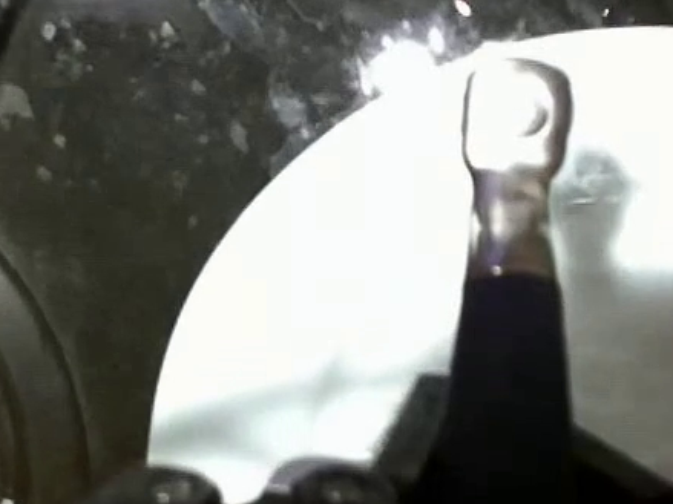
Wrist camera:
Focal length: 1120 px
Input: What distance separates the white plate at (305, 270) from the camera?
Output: 10 in
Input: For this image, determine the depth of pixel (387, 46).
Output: 11 in
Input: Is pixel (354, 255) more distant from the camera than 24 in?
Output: no
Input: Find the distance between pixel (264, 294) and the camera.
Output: 10 in
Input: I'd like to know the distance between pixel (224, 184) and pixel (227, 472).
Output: 3 in
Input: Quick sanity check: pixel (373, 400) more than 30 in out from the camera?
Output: no
